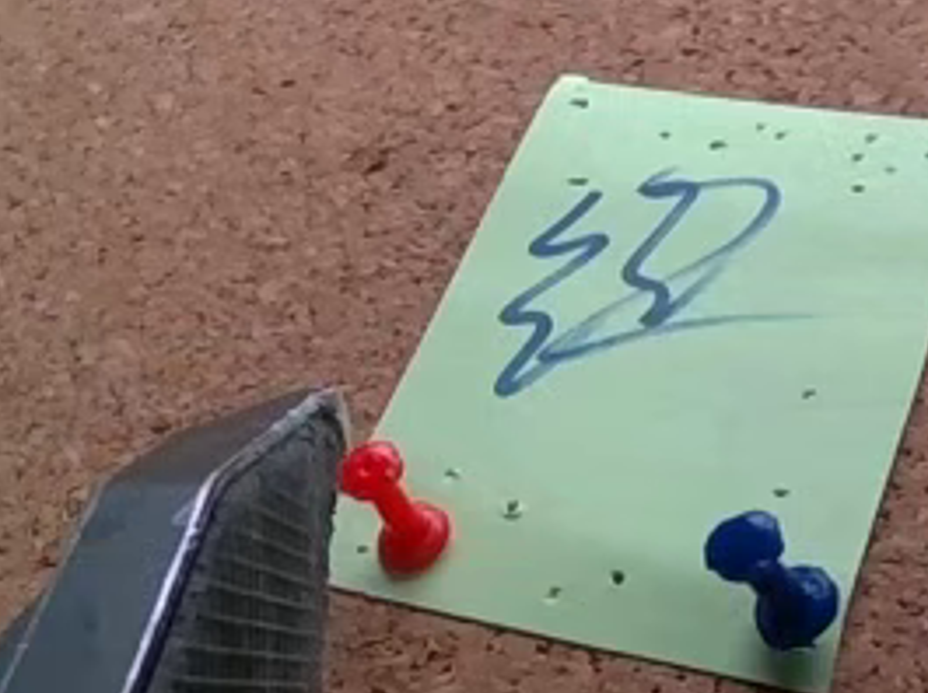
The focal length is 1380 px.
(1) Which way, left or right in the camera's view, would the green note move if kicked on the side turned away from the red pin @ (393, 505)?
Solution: left
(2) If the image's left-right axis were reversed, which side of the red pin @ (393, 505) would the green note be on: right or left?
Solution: left
